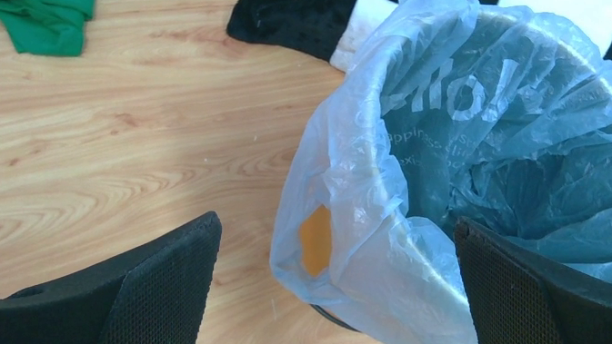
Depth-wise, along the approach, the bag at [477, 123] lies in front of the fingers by 16.0 centimeters.
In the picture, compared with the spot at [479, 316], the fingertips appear higher.
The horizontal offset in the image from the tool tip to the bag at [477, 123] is 11.6 centimeters to the right.
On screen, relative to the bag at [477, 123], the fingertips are lower.
